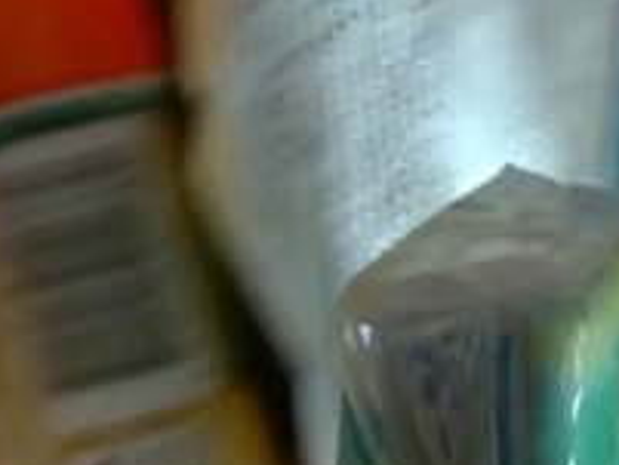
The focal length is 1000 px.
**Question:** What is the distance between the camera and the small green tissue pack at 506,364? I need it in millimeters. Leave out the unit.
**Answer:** 81

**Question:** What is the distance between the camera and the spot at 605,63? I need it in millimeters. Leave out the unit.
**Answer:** 163

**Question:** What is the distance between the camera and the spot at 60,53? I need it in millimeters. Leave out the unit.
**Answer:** 169

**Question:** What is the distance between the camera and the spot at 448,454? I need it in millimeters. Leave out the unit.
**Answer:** 86

